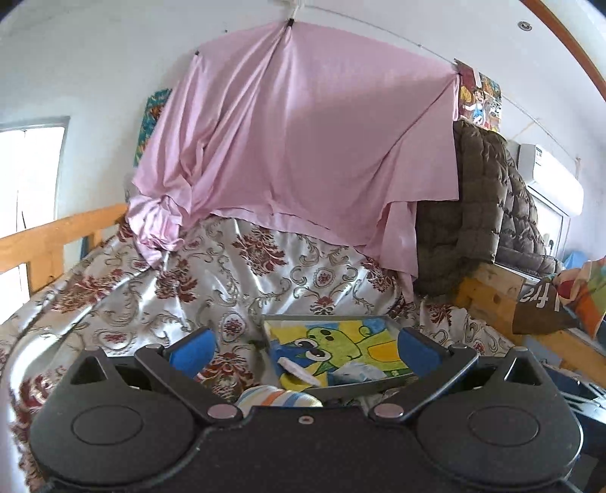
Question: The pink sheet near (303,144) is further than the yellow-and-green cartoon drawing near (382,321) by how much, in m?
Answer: By about 0.327 m.

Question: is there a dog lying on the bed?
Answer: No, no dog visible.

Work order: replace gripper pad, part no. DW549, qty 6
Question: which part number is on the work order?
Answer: DW549

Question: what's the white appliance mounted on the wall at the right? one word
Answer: Aircon

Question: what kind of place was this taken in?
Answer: It's an indoor room with a wooden-railed bed and patterned fabric.

